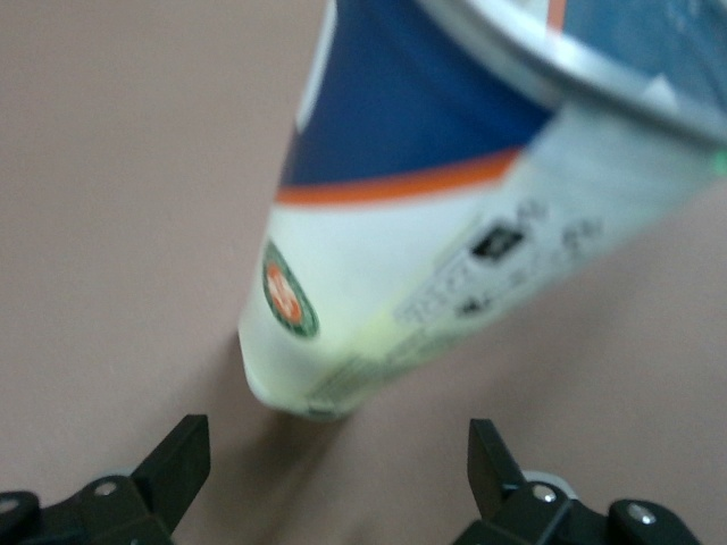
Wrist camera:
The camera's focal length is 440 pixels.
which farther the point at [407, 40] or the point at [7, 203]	point at [7, 203]
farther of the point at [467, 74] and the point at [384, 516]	point at [384, 516]
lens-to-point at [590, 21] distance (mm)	76
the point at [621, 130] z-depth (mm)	67
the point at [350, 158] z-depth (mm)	91
